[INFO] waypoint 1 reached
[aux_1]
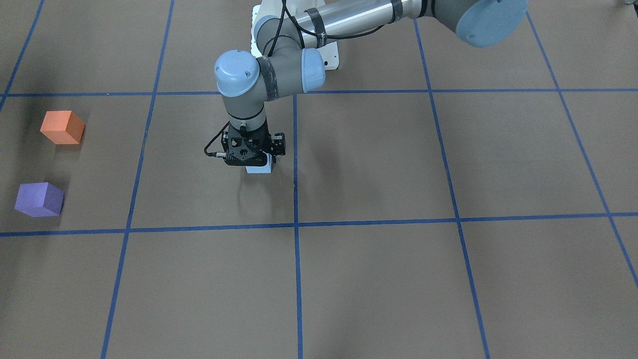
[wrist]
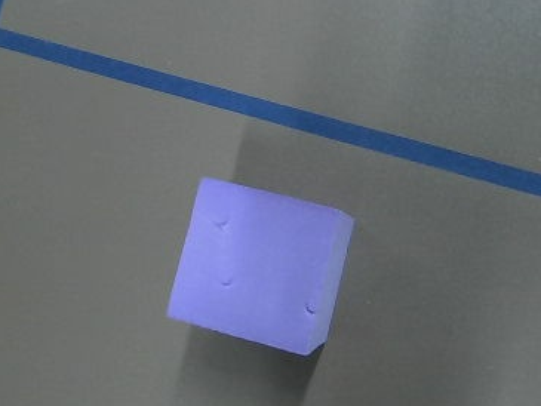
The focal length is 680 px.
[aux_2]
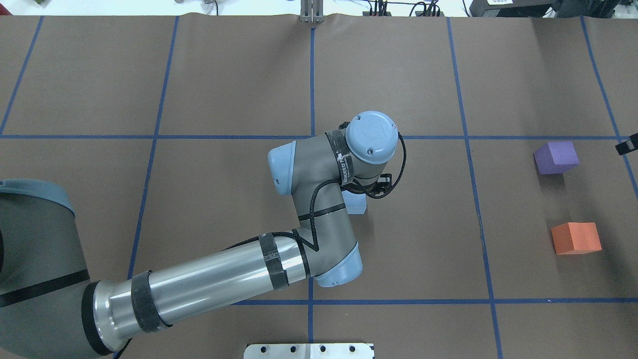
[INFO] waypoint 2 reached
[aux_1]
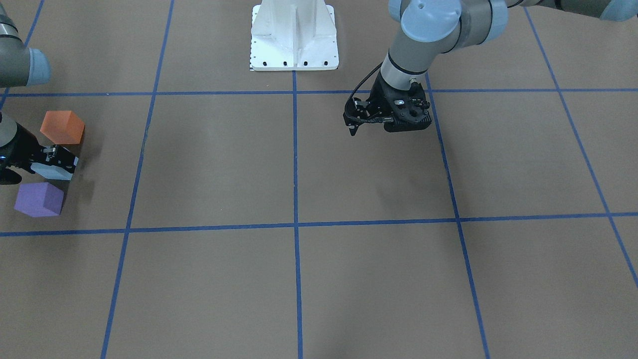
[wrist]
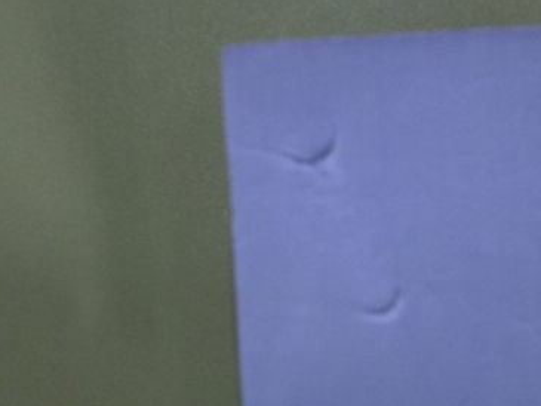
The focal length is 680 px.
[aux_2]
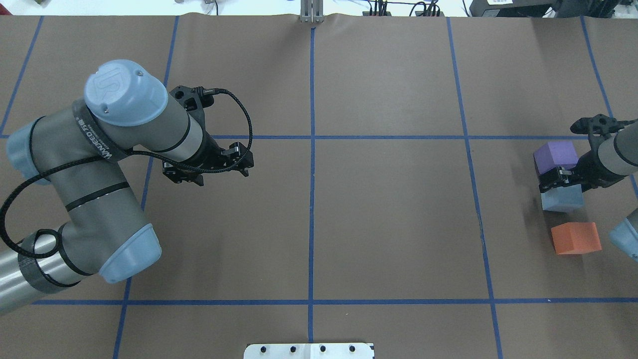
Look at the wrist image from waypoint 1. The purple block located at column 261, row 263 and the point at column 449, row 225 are 0.10 m apart.
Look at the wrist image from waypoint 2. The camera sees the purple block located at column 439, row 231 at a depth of 0.10 m.
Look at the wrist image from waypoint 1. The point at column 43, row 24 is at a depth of 0.38 m.
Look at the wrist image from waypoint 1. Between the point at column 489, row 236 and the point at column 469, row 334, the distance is 0.05 m.
